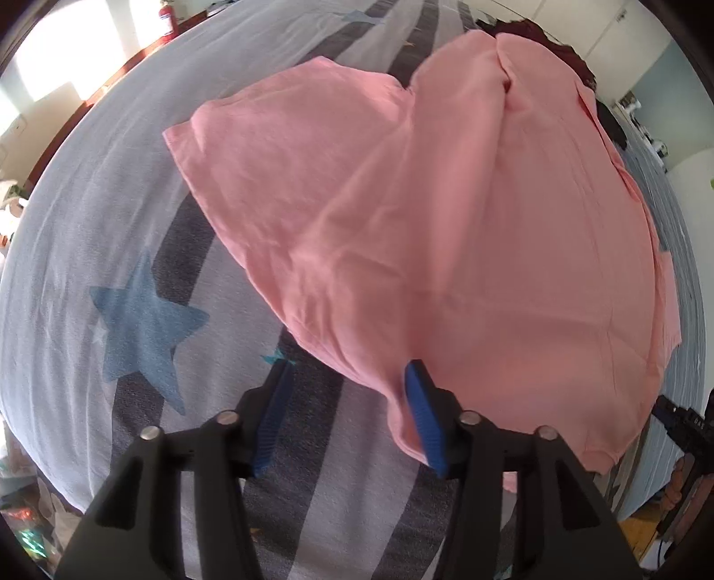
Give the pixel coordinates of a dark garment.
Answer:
[558,49]

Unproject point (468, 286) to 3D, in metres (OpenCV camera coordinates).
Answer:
(0.069, -0.003, 0.151)

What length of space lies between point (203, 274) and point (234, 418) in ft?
0.470

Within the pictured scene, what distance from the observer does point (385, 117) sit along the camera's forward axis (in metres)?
0.186

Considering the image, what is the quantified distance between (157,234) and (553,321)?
31.3 cm

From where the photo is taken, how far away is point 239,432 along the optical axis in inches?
2.67

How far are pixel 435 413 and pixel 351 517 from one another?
14.5 centimetres

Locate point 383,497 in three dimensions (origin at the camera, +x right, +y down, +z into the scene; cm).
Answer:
(2.3, 14.6, 15.4)

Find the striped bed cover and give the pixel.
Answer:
(89,200)

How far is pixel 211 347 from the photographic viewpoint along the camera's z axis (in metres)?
0.170

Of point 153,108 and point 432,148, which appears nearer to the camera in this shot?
point 432,148

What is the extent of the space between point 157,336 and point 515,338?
24.8cm

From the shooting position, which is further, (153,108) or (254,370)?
(153,108)

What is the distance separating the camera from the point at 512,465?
0.060 meters

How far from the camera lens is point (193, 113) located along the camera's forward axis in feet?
0.748

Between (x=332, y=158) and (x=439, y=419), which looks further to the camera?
(x=332, y=158)

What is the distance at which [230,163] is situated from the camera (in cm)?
17.7

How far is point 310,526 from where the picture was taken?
14.4cm

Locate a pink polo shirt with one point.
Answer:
(446,214)

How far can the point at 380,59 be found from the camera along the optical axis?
282 mm
